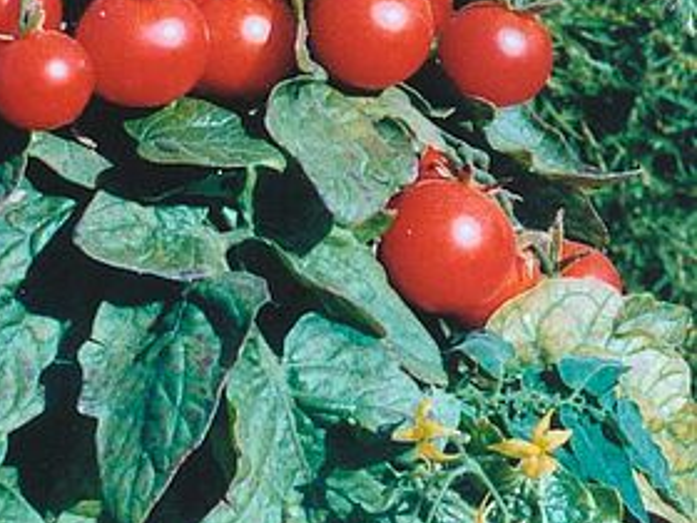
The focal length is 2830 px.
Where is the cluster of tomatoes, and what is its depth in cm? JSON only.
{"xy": [192, 6], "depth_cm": 62.4}
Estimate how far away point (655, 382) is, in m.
0.684
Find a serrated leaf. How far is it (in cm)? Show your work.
Location: (160, 384)
Opposite edges: (105, 504), (212, 280)
Size in pixels = sqrt((212 - 105)^2 + (504 - 280)^2) = 248 px
Actual size: about 5.3 cm
Distance = focal length * actual size / size in pixels = 2830 * 5.3 / 248 = 60.5 cm
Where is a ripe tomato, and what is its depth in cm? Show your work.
Location: (446, 245)
Opposite edges: (439, 180), (459, 317)
Size in pixels = sqrt((459 - 439)^2 + (317 - 180)^2) = 138 px
Actual size: about 3.1 cm
Distance = focal length * actual size / size in pixels = 2830 * 3.1 / 138 = 63.6 cm
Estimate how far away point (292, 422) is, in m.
0.627
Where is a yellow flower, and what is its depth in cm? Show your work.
Location: (536, 449)
Opposite edges: (509, 459), (568, 432)
Size in pixels = sqrt((568 - 509)^2 + (459 - 432)^2) = 65 px
Actual size: about 1.4 cm
Distance = focal length * actual size / size in pixels = 2830 * 1.4 / 65 = 61.0 cm
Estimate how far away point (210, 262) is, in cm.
61.6
